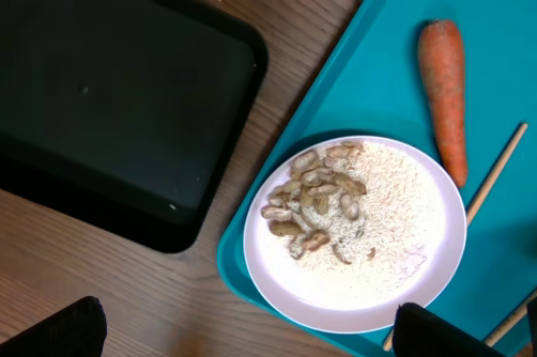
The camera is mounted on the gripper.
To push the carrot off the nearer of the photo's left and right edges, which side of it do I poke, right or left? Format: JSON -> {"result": "left"}
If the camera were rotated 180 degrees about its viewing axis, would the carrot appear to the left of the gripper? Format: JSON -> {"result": "yes"}
